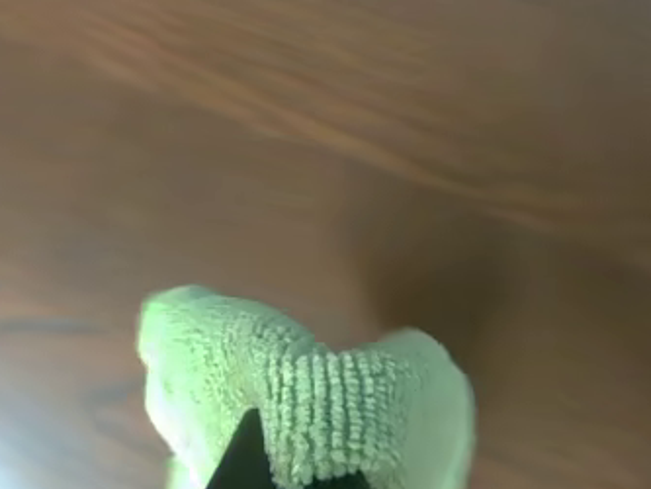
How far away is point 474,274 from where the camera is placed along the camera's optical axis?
1.512ft

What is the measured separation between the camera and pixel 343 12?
505mm

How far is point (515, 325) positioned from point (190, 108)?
0.282 meters

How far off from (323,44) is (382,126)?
0.269 feet

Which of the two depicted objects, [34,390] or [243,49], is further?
[243,49]

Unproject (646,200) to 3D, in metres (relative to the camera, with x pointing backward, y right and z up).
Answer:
(-0.490, 0.238, 0.033)

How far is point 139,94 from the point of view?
18.41 inches

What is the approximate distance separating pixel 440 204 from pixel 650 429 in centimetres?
20.5

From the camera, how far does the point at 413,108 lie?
0.489 metres

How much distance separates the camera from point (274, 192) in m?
0.460

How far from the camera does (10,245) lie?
0.429 metres

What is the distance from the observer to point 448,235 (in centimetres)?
46.6

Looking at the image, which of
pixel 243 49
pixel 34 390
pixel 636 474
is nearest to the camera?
pixel 34 390

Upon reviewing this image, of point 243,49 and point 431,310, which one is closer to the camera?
point 431,310

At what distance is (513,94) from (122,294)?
1.086 feet

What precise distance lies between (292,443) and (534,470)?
1.309 feet

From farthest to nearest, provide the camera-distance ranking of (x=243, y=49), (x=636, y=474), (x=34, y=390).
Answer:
(x=243, y=49), (x=636, y=474), (x=34, y=390)

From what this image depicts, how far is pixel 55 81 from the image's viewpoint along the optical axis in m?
0.463

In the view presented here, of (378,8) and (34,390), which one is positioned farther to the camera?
(378,8)

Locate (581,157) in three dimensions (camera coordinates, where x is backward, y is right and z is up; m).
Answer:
(-0.494, 0.193, 0.067)

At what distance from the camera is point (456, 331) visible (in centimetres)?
44.9

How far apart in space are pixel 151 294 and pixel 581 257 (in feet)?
1.011

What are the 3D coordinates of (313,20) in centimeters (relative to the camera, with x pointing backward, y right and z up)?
(-50.0, -1.0, 17.8)
